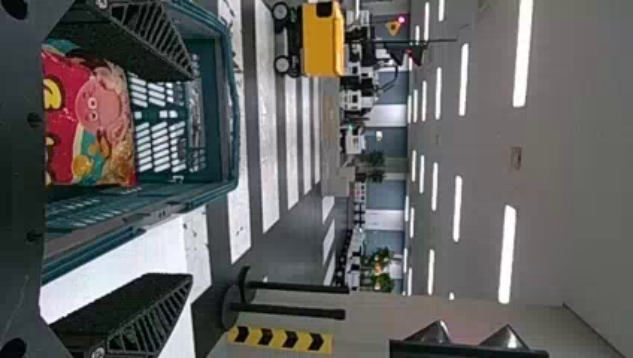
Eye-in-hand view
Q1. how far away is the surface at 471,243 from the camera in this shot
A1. About 5.27 m.

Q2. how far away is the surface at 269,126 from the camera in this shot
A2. About 3.34 m.

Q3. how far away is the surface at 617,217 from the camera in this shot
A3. About 2.18 m.

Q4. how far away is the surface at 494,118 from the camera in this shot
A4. About 4.38 m.

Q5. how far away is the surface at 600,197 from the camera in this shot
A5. About 2.33 m.

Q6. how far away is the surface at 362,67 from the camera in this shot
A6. About 9.34 m.

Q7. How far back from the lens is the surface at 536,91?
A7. About 3.26 m.

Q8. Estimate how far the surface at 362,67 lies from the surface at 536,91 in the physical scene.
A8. About 6.56 m.

